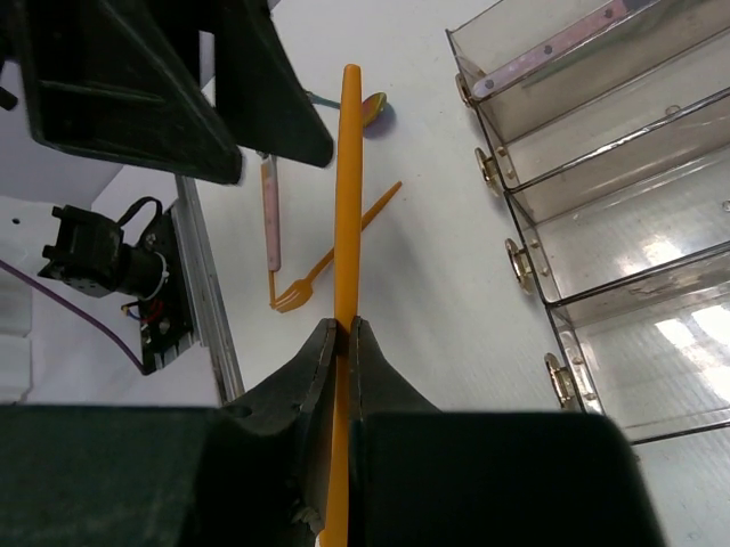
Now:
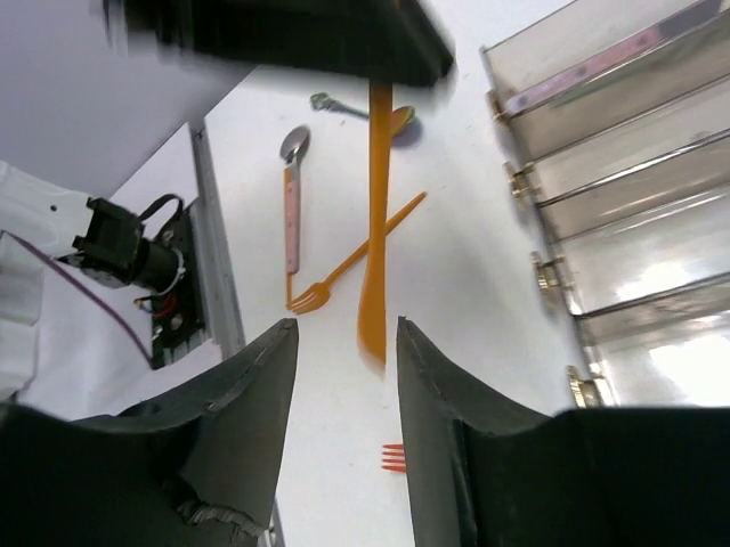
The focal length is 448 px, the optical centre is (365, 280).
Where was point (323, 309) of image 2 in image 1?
[306, 306]
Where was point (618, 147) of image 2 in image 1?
[590, 125]
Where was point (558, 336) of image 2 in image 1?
[536, 324]
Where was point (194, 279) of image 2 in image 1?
[179, 282]
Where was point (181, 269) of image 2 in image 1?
[165, 273]
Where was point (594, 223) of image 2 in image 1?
[569, 206]
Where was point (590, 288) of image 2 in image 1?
[566, 273]
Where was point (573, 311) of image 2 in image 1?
[547, 299]
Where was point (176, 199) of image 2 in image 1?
[153, 202]
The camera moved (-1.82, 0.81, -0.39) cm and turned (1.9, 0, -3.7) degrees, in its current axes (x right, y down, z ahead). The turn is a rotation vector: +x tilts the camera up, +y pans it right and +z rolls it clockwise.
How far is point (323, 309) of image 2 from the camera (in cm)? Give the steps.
Same point in image 1: (306, 306)
Lens distortion: small
Without the rotation = (306, 306) rotated by (-1.9, 0, 3.7) degrees = (304, 317)
Parallax in x = 304 - 323 = -19 px
Pixels from centre = 304 - 365 = -61 px
Depth = (focal length * move right - pixels from centre * move ahead) / parallax = (448 * (-1.82) - (-61) * (-0.39)) / (-19) = (-815.36 - 23.79) / (-19) = -839.15 / (-19) = 44.2 cm
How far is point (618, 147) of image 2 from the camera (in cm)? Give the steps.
Same point in image 1: (590, 125)
Lens distortion: small
Without the rotation = (590, 125) rotated by (-1.9, 0, 3.7) degrees = (597, 156)
Parallax in x = 597 - 618 = -21 px
Pixels from centre = 597 - 365 = 232 px
Depth = (focal length * move right - pixels from centre * move ahead) / parallax = (448 * (-1.82) - 232 * (-0.39)) / (-21) = (-815.36 - (-90.48)) / (-21) = -724.88 / (-21) = 34.5 cm
